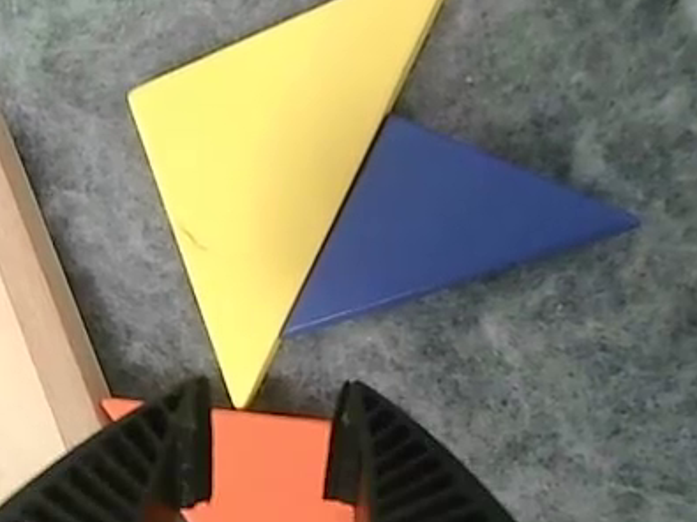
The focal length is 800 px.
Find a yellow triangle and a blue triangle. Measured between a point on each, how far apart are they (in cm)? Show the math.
Yellow triangle: pixel (260, 129), depth ≈ 15.7 cm
Blue triangle: pixel (440, 214), depth ≈ 14.8 cm
Offset across the image ≈ 3.7 cm
Depth offset = 15.7 - 14.8 = 0.9 cm
Straight-line distance = √(offset across the image² + depth offset²) = √(3.7² + 0.9²) = 3.8 cm
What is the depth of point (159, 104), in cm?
16.2
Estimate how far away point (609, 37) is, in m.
0.145
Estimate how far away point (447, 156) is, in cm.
14.7
